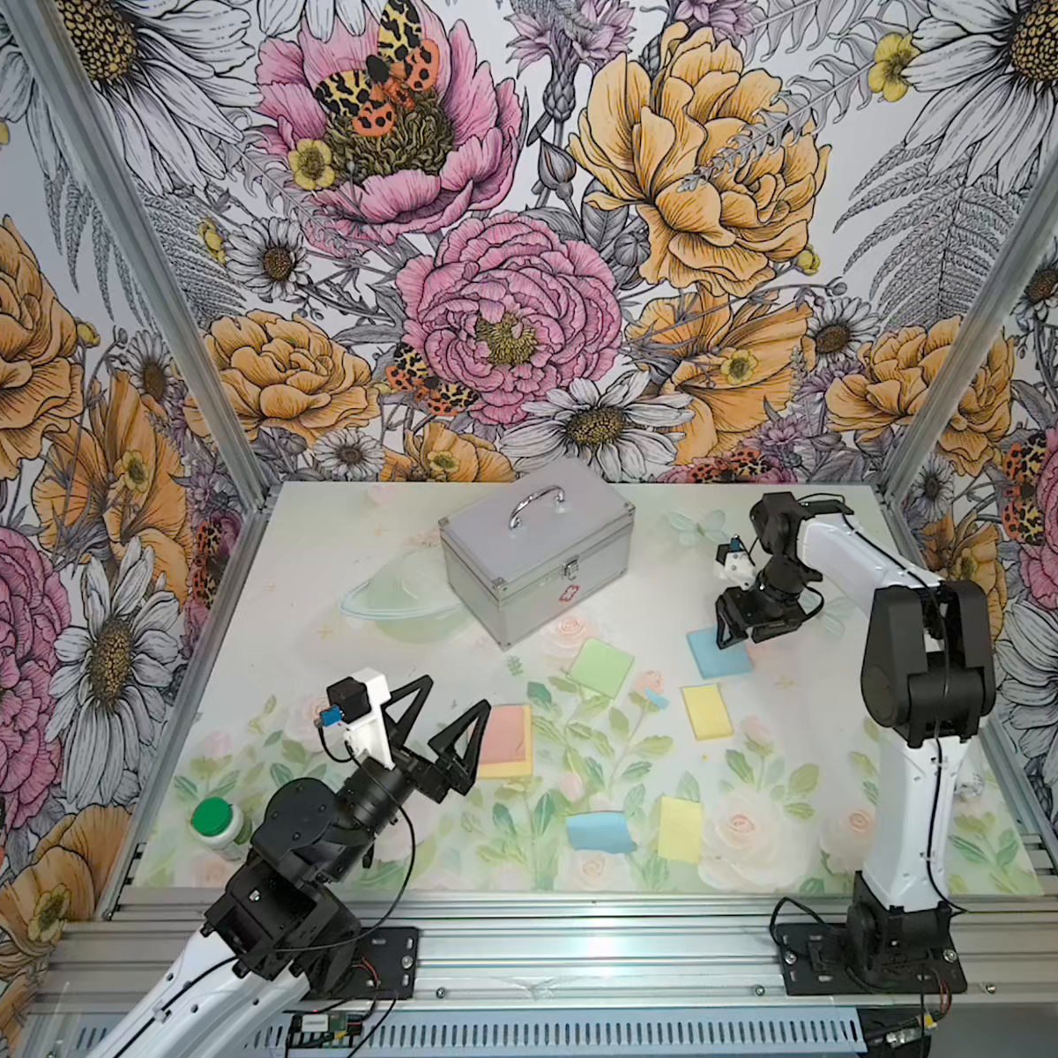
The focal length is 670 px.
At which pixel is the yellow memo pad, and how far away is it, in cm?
(681, 835), 85.1 cm
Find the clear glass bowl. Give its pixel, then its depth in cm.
(416, 599), 108.0 cm
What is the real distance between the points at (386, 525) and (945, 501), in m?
0.96
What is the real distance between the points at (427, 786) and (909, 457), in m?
1.03
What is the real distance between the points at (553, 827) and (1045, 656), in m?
0.70
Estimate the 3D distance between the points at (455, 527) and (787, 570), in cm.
46.0
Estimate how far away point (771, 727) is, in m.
0.94
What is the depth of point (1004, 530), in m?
0.99
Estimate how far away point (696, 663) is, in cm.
100.4
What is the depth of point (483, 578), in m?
0.93
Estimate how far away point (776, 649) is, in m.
1.01
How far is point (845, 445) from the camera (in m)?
1.22
